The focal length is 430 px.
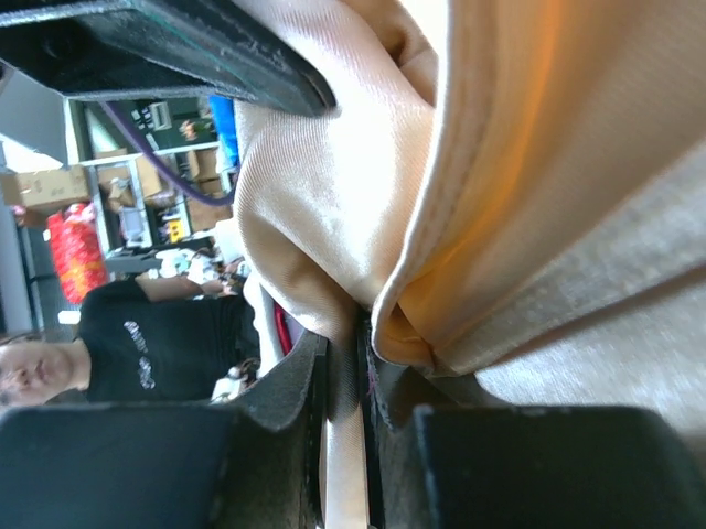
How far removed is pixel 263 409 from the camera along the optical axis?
0.238ft

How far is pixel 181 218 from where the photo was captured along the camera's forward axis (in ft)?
11.24

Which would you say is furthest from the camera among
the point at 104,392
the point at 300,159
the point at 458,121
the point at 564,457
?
the point at 104,392

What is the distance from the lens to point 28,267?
11.803ft

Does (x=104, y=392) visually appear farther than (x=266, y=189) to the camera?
Yes

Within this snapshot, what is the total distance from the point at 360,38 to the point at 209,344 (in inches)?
44.25

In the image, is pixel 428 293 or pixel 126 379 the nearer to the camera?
pixel 428 293

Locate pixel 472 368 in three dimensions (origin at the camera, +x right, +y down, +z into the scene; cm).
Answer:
(2.8, 2.4, 10.1)

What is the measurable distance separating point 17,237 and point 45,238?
23.8cm

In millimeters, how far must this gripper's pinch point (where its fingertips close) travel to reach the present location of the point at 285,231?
50

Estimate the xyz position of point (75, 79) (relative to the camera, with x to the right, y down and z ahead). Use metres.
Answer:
(-0.070, -0.047, 0.108)

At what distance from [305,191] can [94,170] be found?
4137mm

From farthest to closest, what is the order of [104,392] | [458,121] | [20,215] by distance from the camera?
[20,215]
[104,392]
[458,121]

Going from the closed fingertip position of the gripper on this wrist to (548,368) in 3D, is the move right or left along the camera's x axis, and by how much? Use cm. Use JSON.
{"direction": "right", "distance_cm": 4.1}

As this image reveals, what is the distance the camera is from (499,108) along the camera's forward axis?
0.231 feet

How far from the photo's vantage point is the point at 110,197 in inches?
139.22

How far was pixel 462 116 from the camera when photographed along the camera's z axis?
0.229 feet

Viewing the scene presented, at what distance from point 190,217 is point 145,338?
8.276 ft

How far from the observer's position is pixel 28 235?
11.961ft

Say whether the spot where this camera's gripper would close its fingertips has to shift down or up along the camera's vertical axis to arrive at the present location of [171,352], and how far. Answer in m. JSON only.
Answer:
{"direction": "down", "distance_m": 0.200}

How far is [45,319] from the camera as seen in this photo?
3.54m

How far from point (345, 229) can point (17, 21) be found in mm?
79

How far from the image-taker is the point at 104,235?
342.6cm

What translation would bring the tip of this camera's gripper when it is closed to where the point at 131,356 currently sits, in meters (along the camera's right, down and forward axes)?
(-0.552, 0.209, 0.934)

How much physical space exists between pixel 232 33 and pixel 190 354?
1.13 metres

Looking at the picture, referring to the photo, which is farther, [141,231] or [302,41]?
[141,231]

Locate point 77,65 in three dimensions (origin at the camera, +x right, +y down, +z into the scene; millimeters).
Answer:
(-69, -50, 107)
